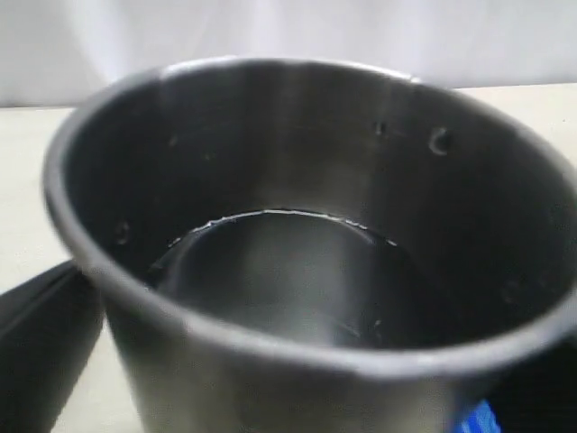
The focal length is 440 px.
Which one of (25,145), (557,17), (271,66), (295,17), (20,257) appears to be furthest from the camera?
(557,17)

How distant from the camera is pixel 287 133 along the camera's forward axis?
124 millimetres

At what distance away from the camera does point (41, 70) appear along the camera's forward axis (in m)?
0.373

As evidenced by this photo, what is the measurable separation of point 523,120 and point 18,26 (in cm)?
47.6

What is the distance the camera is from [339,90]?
0.378 feet

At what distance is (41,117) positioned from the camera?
374 millimetres

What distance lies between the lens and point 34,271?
0.236 metres

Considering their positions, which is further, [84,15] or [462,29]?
[462,29]

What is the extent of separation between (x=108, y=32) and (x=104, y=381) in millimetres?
293

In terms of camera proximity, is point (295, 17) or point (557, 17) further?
point (557, 17)

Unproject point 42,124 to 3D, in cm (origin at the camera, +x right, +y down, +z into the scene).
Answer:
(-19.9, -5.8, 36.4)

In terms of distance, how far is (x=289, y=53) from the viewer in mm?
445

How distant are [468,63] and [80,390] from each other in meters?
0.509

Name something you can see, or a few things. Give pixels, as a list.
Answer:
- blue lid [478, 420]

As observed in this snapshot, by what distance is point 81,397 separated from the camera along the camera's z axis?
0.184 meters

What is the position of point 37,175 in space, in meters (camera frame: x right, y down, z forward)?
(-0.172, -0.014, 0.308)

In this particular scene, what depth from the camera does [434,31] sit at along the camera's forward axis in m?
0.486

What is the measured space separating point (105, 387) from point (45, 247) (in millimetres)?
101
